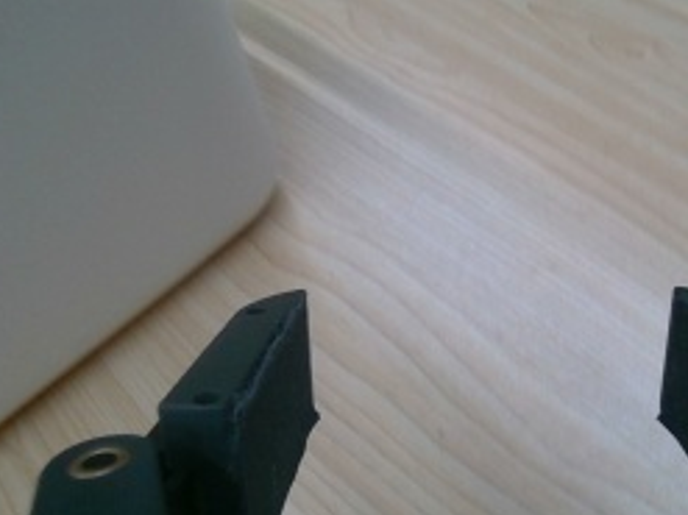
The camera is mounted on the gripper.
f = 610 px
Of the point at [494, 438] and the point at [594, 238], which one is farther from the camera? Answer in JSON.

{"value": "point at [594, 238]"}

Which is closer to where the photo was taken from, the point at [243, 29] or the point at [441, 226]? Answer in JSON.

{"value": "point at [441, 226]"}

